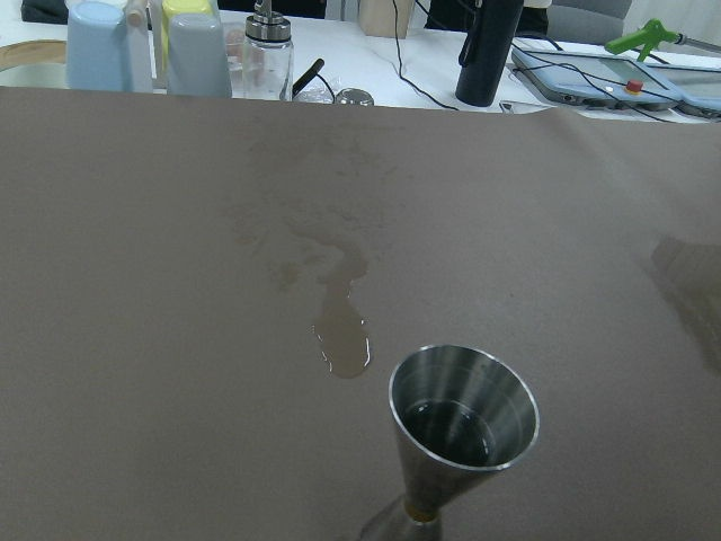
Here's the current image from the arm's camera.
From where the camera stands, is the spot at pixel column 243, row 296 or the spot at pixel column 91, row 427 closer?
The spot at pixel column 91, row 427 is the nearer one.

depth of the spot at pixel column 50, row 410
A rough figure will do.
The depth is 27 cm.

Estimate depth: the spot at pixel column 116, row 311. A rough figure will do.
I'd estimate 32 cm.

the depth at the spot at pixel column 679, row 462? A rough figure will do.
I'd say 30 cm.

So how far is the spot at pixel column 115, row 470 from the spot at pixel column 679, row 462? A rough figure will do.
approx 30 cm

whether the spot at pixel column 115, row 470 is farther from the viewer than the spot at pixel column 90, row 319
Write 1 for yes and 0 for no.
0

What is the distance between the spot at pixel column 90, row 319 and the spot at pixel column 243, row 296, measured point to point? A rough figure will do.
~9 cm

